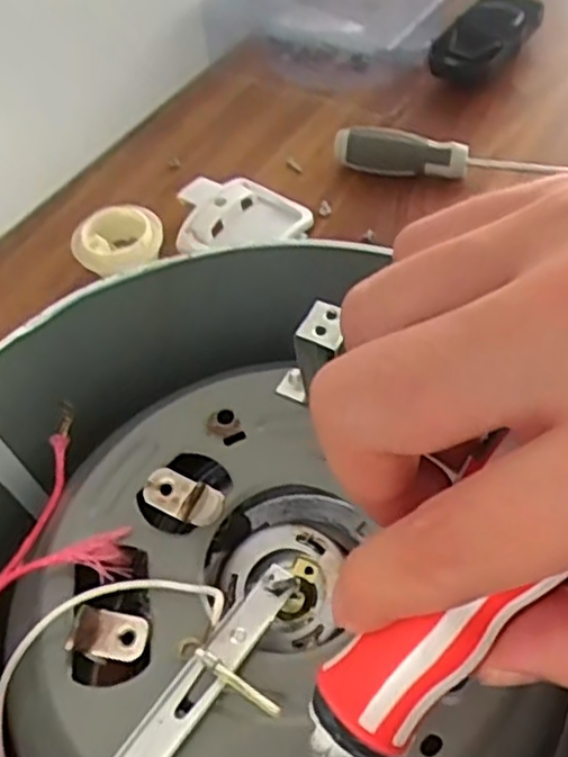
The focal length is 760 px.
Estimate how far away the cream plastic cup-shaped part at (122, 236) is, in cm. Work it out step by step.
Opposite edges: (70, 239), (163, 239)
Real size ≈ 5.7 cm
Size in the image = 163 − 70 = 93 px
Depth = focal length × real size ÷ size in the image = 760 × 5.7 ÷ 93 = 46.6 cm
